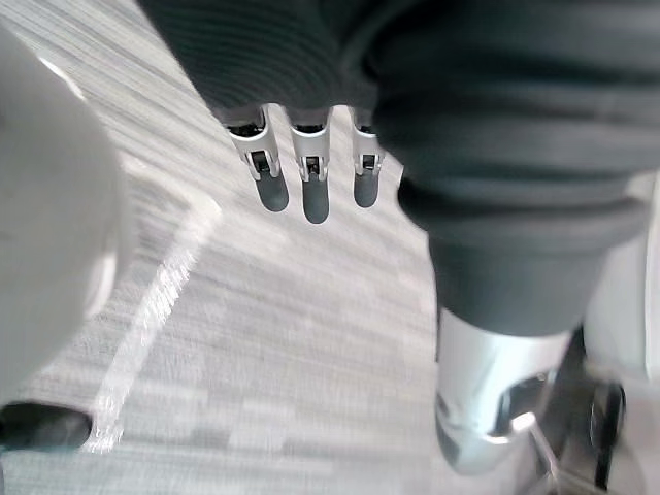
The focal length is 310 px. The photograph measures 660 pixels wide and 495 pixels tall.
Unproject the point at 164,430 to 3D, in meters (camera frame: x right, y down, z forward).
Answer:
(-0.268, 0.267, 0.476)

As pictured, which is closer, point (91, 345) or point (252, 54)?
point (252, 54)

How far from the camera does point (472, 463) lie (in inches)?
2.88

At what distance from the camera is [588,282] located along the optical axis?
0.199ft

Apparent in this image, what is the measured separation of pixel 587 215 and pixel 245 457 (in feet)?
2.070

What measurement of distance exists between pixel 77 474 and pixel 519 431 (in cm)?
59.6

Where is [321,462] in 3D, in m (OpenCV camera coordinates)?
(-0.035, 0.404, 0.610)

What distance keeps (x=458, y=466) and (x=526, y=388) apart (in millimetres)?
27

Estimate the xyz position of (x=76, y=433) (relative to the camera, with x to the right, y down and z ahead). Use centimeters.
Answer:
(-35.9, 24.3, 42.2)

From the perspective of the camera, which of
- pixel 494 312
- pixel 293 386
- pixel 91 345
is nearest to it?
pixel 494 312

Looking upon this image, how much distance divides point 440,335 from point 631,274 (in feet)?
3.226

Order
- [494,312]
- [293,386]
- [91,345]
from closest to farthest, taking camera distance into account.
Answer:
[494,312]
[91,345]
[293,386]

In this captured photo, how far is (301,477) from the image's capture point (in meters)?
0.588

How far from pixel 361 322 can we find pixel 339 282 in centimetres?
10.2

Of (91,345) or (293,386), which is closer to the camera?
(91,345)

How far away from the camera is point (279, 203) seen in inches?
6.70

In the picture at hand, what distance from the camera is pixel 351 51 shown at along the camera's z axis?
56mm

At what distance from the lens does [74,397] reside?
41.9cm

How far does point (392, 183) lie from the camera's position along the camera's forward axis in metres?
0.707

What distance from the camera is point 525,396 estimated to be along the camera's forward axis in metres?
0.071

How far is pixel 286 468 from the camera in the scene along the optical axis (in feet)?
1.876

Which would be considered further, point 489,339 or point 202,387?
point 202,387

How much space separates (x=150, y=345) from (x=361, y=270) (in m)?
0.400
